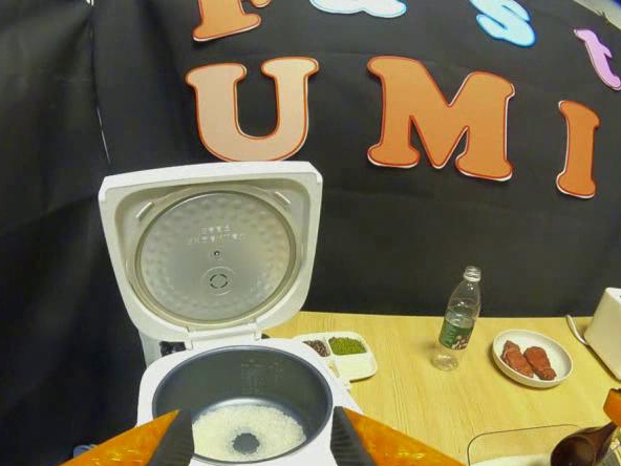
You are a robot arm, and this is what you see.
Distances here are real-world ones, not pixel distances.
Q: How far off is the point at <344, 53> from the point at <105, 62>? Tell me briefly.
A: The distance is about 68.7cm.
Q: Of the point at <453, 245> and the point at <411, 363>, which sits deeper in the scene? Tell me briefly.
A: That would be the point at <453, 245>.
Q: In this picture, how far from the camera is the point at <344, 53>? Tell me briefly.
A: The camera is 68.8cm from the point at <344, 53>.
